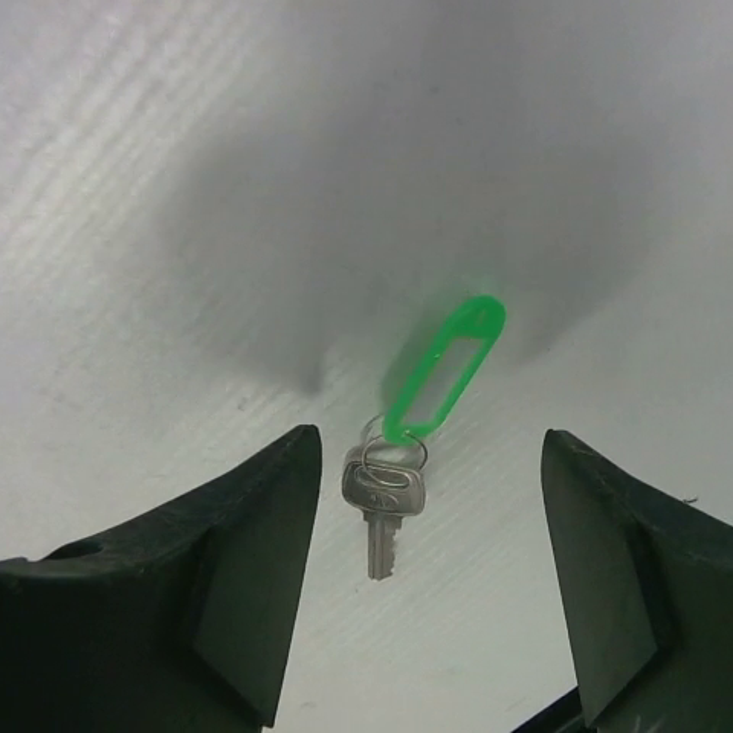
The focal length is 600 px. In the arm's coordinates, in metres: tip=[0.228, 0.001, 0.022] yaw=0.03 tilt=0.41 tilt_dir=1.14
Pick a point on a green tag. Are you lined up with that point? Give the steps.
Green tag: at (464, 339)
Where the gripper would land: (417, 397)
Offset right in the image ≈ 0.013 m
Offset up in the image ≈ 0.017 m
Image right, in the arm's axes = (cos(yaw), sin(yaw)) = (cos(0.03), sin(0.03)) = (1.000, 0.030)
Image up, in the arm's axes = (-sin(yaw), cos(yaw)) = (-0.030, 1.000)
Move = offset right × image right + offset up × image up = 0.013 × (1.000, 0.030) + 0.017 × (-0.030, 1.000) = (0.012, 0.017) m
Goal = tip + move = (0.228, 0.001) + (0.012, 0.017) = (0.240, 0.018) m
Distance to move = √(0.012² + 0.017²) = 0.021 m
Lined up (within 0.02 m)? 0.021 ≥ 0.02, so no
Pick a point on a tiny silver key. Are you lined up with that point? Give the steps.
Tiny silver key: at (387, 492)
Where the gripper would land: (417, 397)
Offset right in the image ≈ -0.010 m
Offset up in the image ≈ -0.031 m
Image right, in the arm's axes = (cos(yaw), sin(yaw)) = (cos(0.03), sin(0.03)) = (1.000, 0.030)
Image up, in the arm's axes = (-sin(yaw), cos(yaw)) = (-0.030, 1.000)
Move = offset right × image right + offset up × image up = -0.010 × (1.000, 0.030) + (-0.031) × (-0.030, 1.000) = (-0.009, -0.031) m
Goal = tip + move = (0.228, 0.001) + (-0.009, -0.031) = (0.219, -0.030) m
Distance to move = √((-0.009)² + (-0.031)²) = 0.032 m
Lined up (within 0.02 m)? 0.032 ≥ 0.02, so no
